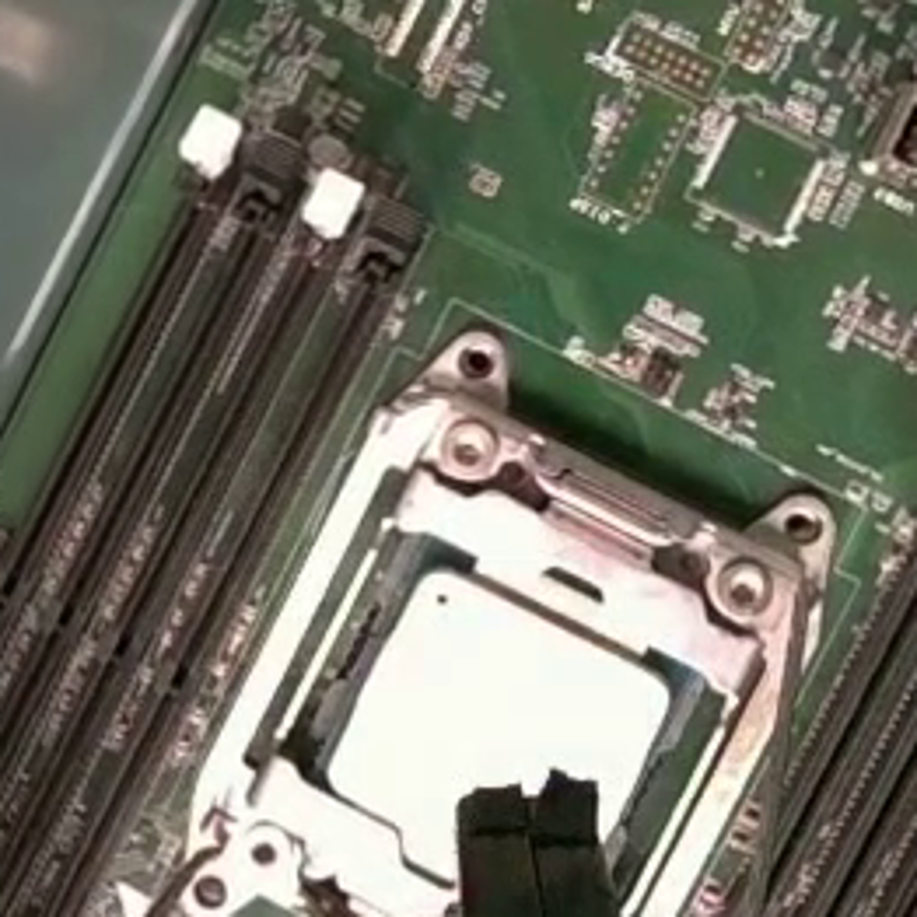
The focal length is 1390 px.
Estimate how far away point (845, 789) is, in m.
0.21
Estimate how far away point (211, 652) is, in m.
0.22
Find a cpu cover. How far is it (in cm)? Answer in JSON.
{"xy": [607, 512], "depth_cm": 20.8}
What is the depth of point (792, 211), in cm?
21.4
